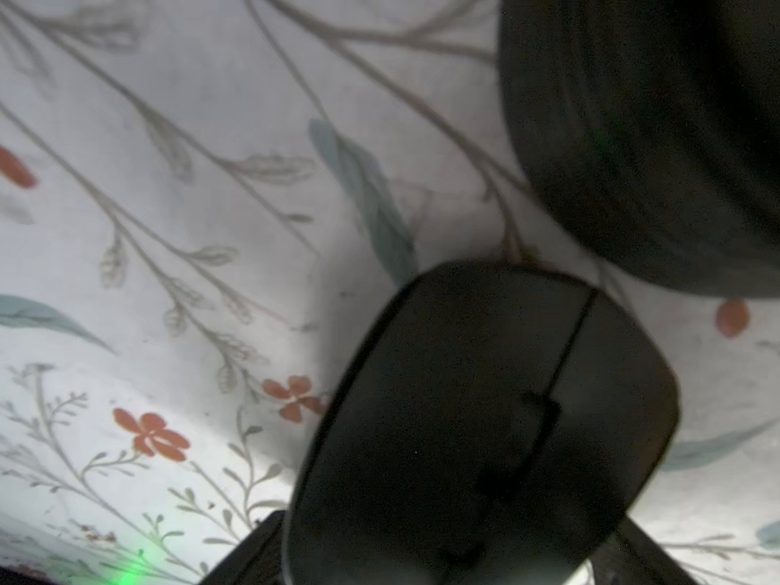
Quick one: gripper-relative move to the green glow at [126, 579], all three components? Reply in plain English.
0.12 meters to the left, 0.06 meters down and 0.02 meters forward in the gripper frame.
